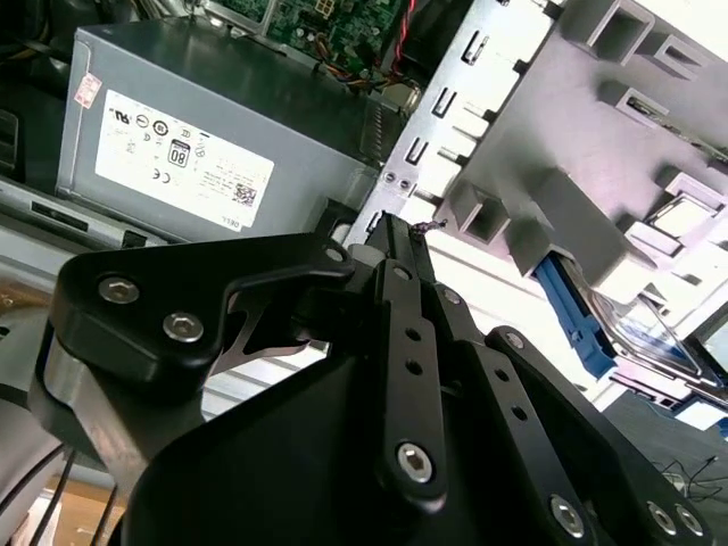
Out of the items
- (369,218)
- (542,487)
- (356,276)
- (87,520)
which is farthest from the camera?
(87,520)

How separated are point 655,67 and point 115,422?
385 mm

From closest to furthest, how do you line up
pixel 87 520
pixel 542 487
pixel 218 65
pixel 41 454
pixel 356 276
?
pixel 542 487 → pixel 356 276 → pixel 218 65 → pixel 41 454 → pixel 87 520

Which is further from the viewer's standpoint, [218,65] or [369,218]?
[218,65]

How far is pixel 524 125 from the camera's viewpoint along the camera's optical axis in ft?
1.12

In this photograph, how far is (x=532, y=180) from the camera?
365mm

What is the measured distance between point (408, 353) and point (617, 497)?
4.6cm

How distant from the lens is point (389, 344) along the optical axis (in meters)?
0.09

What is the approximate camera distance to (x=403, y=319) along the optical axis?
3.81 inches

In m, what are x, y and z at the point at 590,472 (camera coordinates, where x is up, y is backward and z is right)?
(-0.041, -0.090, 0.046)

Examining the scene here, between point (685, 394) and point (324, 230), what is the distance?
250 millimetres

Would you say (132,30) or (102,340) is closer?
(102,340)

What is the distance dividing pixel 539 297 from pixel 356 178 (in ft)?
0.95

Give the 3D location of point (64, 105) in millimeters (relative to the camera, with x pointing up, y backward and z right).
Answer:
(123, -331, -222)

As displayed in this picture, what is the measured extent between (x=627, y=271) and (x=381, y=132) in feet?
0.52

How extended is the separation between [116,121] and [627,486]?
0.23 meters

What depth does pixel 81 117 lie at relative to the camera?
7.86 inches

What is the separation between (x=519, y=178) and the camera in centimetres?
36.4

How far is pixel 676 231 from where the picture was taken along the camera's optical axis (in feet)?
1.23

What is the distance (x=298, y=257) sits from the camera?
105 mm

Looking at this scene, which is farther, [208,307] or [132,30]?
[132,30]

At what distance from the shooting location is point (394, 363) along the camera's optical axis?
81 millimetres

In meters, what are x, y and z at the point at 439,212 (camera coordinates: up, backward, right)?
(0.050, -0.383, 0.066)
